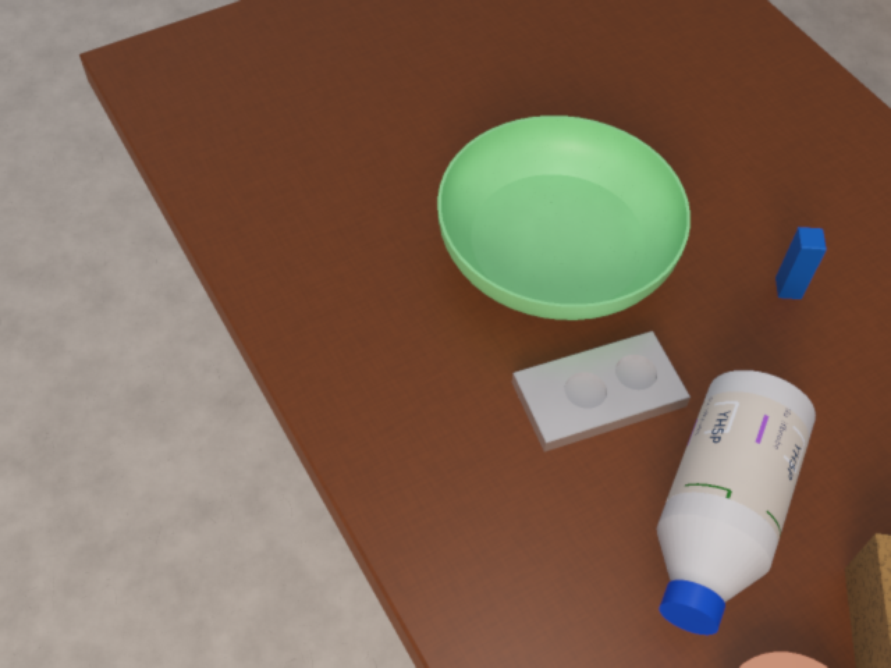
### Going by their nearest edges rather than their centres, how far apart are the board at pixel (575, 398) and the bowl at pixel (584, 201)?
18 millimeters.

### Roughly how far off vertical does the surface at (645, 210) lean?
55 degrees.

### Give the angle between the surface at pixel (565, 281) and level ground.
0 degrees.

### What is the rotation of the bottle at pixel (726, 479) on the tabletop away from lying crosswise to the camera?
65 degrees.

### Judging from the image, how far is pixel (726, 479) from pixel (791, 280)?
179 millimeters.

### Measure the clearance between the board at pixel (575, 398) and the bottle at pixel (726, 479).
12 millimeters.

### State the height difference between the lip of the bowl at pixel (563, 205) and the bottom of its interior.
33 millimeters.

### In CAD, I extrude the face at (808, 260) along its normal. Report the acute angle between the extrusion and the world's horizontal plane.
0 degrees.

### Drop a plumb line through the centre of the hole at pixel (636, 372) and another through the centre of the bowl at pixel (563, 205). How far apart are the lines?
111 millimeters.

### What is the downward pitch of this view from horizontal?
56 degrees.

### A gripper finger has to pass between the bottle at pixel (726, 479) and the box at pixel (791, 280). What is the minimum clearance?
103 millimeters.

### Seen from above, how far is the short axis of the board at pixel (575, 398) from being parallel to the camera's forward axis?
20 degrees.

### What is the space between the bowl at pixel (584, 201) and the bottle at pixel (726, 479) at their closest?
68 millimeters.

